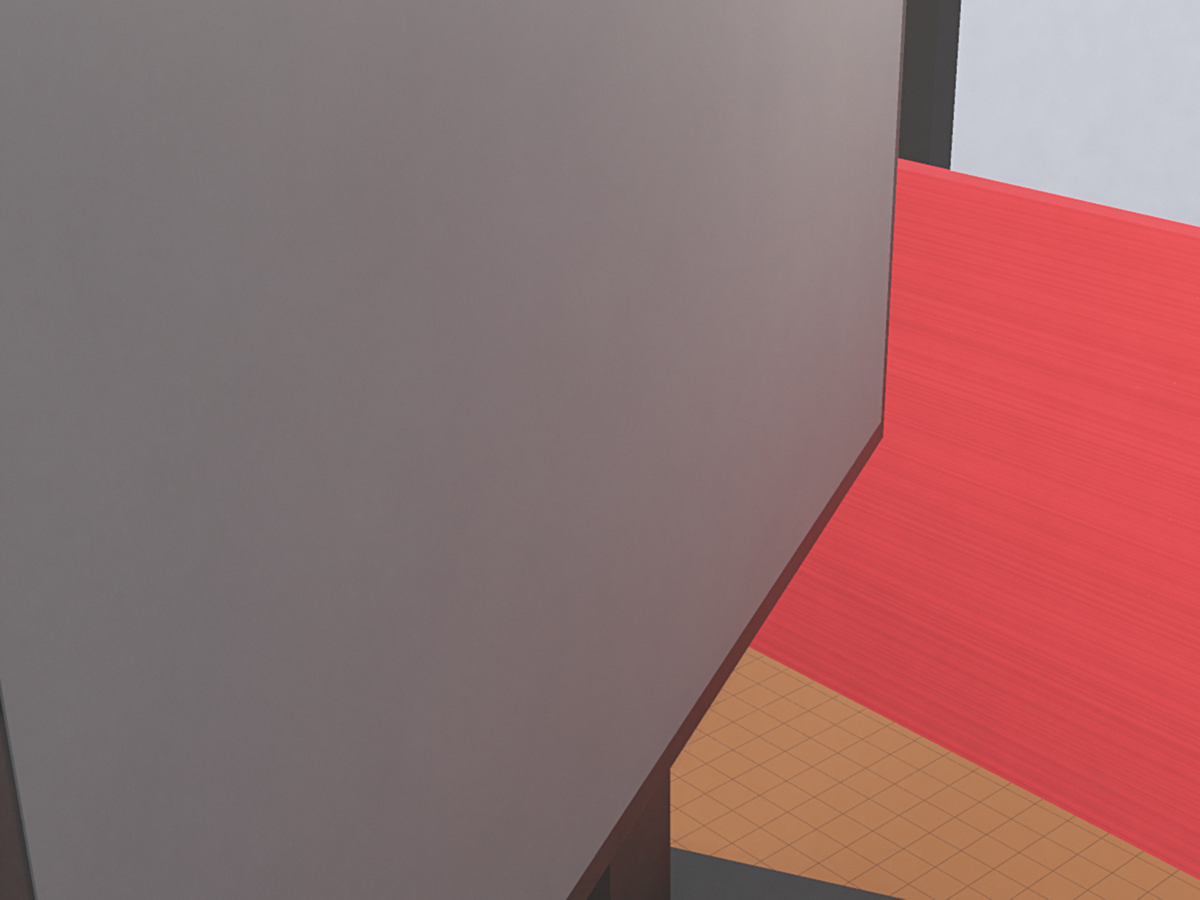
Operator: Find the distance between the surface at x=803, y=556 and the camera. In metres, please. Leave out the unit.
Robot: 0.681
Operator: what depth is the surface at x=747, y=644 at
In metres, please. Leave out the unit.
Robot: 0.620
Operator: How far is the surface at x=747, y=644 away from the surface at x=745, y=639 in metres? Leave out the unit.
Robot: 0.004
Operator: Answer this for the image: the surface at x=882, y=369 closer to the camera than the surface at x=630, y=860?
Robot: nope
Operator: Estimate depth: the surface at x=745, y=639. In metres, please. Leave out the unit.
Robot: 0.617
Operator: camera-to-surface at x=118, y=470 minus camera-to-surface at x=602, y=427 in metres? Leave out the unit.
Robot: -0.190
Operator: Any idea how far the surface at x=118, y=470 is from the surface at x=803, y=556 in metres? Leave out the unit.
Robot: 0.446
